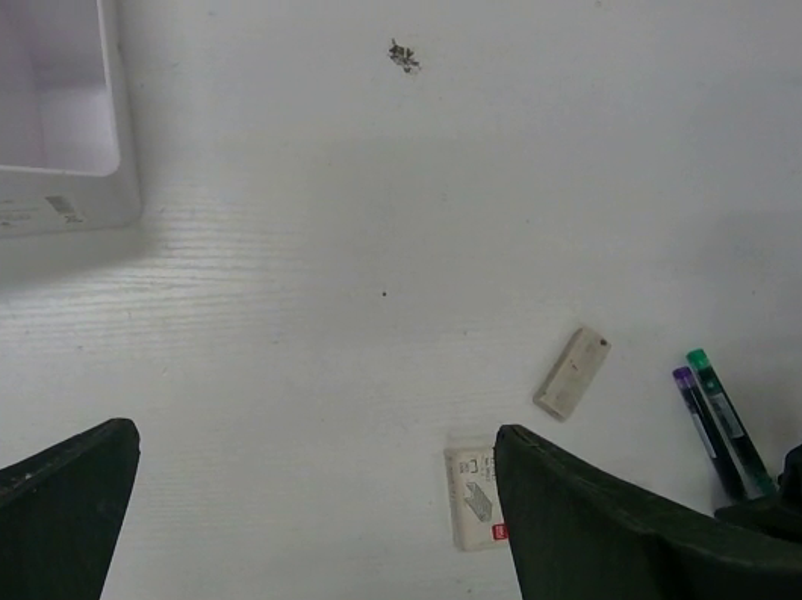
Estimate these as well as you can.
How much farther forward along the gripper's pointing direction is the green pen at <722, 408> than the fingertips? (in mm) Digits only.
126
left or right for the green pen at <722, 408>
right
